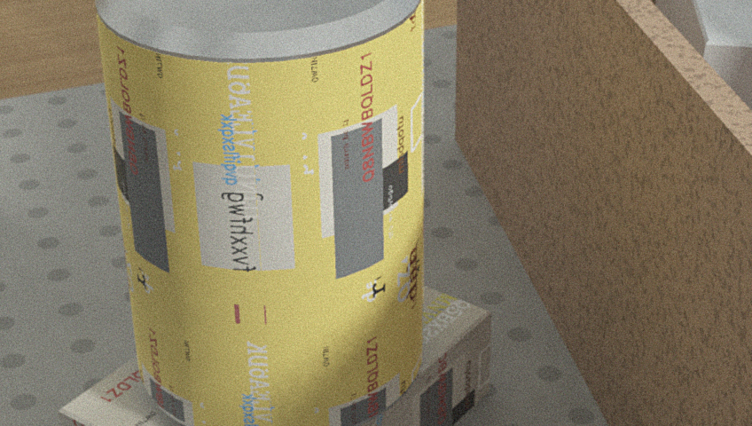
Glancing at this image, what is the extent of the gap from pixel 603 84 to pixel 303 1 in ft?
0.322

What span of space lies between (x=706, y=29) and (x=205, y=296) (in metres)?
0.163

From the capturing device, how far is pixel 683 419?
0.364m

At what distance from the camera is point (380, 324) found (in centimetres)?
36.2

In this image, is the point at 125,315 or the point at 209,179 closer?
the point at 209,179

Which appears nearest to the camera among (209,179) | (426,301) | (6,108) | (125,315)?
(209,179)

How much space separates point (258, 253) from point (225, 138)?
0.096 feet

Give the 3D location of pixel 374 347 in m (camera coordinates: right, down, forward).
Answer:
(0.000, 0.032, 0.364)

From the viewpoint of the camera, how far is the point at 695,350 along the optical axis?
1.149 feet

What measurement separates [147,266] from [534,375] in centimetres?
13.6

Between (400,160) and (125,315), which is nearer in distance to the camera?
(400,160)

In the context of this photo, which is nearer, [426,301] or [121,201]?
[121,201]

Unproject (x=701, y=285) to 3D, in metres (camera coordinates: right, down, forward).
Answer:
(0.073, 0.016, 0.342)

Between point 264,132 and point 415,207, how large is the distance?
0.173 feet

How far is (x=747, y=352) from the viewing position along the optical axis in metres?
0.321

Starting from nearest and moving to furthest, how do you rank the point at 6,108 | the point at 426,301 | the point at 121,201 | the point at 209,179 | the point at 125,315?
the point at 209,179 → the point at 121,201 → the point at 426,301 → the point at 125,315 → the point at 6,108

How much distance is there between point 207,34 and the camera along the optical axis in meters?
0.316

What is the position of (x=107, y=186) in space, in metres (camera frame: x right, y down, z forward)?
(-0.095, -0.009, 0.540)

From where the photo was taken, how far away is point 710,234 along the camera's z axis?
1.093 feet

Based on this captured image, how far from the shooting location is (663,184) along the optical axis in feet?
1.174

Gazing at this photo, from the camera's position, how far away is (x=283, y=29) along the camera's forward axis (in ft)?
1.038

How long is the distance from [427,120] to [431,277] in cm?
10.8

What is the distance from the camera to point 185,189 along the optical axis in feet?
1.097
